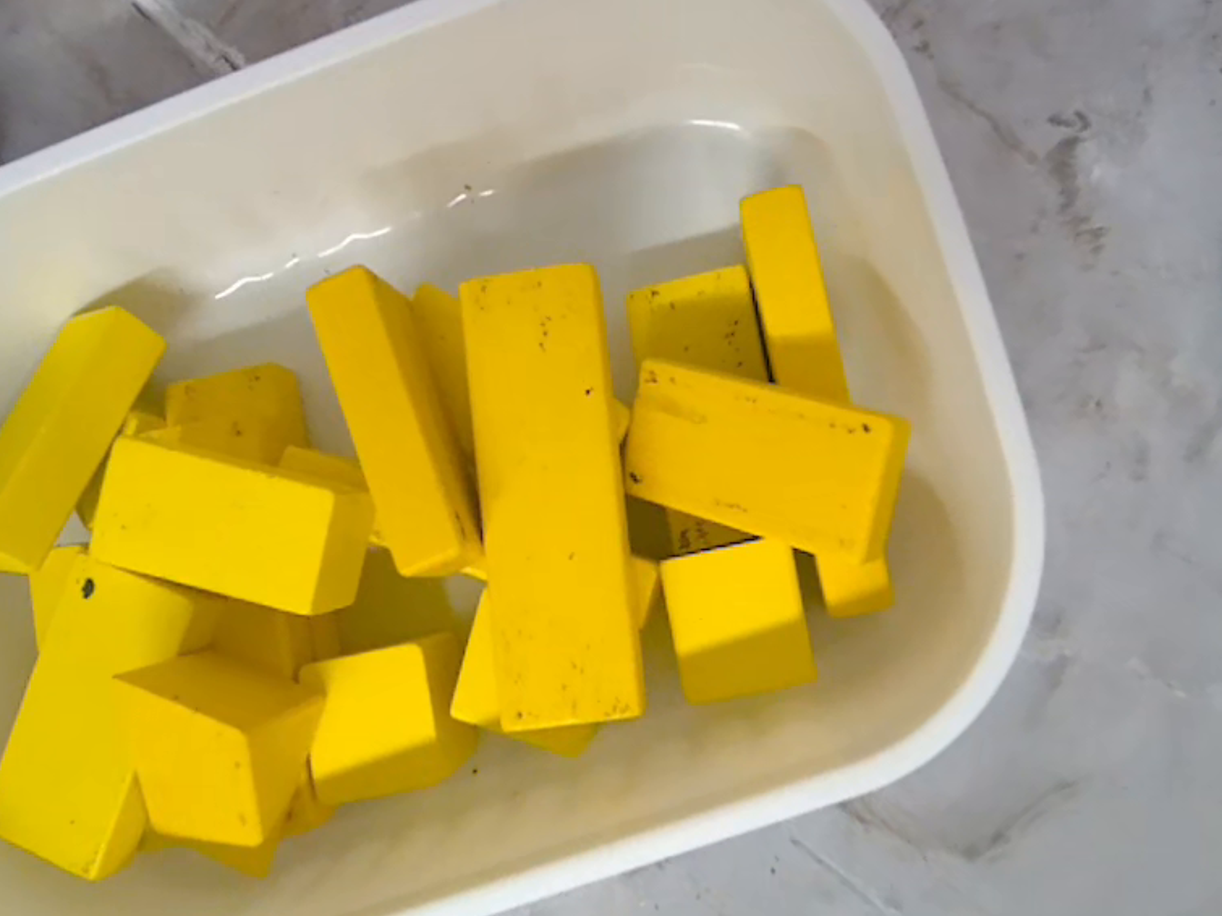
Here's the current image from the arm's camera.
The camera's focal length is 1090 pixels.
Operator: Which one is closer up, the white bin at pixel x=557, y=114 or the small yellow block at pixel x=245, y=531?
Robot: The small yellow block.
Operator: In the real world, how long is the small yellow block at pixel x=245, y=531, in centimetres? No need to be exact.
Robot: 5 centimetres.
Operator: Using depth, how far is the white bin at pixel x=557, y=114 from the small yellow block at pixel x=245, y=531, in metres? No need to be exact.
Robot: 0.12 metres.
